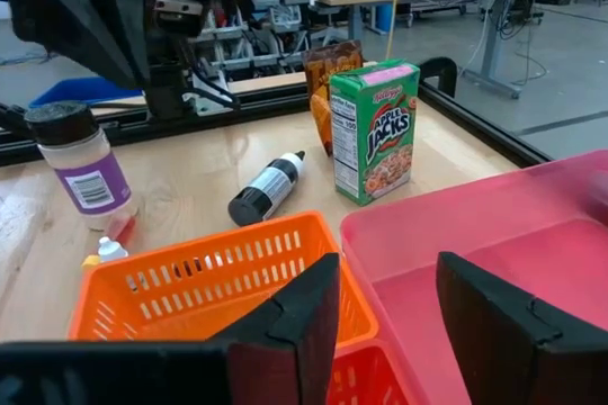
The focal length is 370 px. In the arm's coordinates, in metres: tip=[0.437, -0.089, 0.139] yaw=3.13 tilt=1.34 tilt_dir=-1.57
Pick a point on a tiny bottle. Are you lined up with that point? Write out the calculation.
Tiny bottle: pixel (73, 145)
Spot straight below the gripper: below the picture
Gap right in the picture ≈ -0.241 m
Gap up in the picture ≈ 0.188 m
Picture right, in the arm's axes = (cos(yaw), sin(yaw)) = (cos(3.13), sin(3.13)) = (-1.000, 0.012)
Picture up, in the arm's axes = (-sin(yaw), cos(yaw)) = (-0.012, -1.000)
Move = gap right * picture right + gap up * picture up = -0.241 * (-1.000, 0.012) + 0.188 * (-0.012, -1.000) = (0.239, -0.191) m
New position = tip + move = (0.437, -0.089) + (0.239, -0.191) = (0.676, -0.280) m
Length of the move = sqrt(0.239^2 + (-0.191)^2) = 0.306 m
Lined up (within 0.02 m)? 0.306 >= 0.02, so no
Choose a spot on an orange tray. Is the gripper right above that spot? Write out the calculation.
Orange tray: pixel (168, 294)
Spot straight below the gripper: below the picture
Gap right in the picture ≈ -0.145 m
Gap up in the picture ≈ 0.093 m
Picture right, in the arm's axes = (cos(yaw), sin(yaw)) = (cos(3.13), sin(3.13)) = (-1.000, 0.012)
Picture up, in the arm's axes = (-sin(yaw), cos(yaw)) = (-0.012, -1.000)
Move = gap right * picture right + gap up * picture up = -0.145 * (-1.000, 0.012) + 0.093 * (-0.012, -1.000) = (0.144, -0.095) m
New position = tip + move = (0.437, -0.089) + (0.144, -0.095) = (0.581, -0.184) m
Length of the move = sqrt(0.144^2 + (-0.095)^2) = 0.173 m
Lined up (within 0.02 m)? 0.173 >= 0.02, so no
